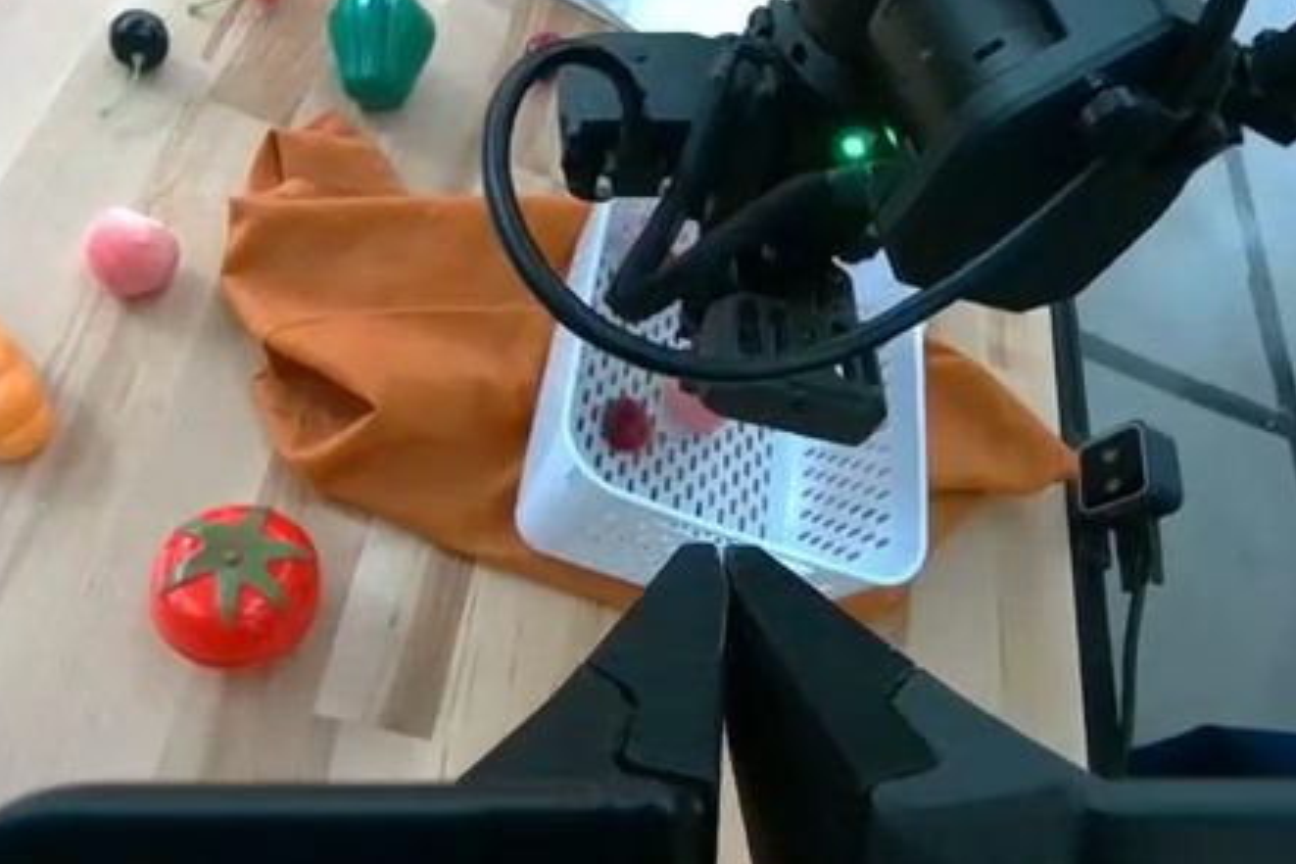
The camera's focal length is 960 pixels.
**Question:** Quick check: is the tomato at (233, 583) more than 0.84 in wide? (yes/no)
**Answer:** Yes

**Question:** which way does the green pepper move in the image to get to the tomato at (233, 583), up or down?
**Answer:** Down

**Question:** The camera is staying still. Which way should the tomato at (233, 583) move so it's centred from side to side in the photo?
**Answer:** Right

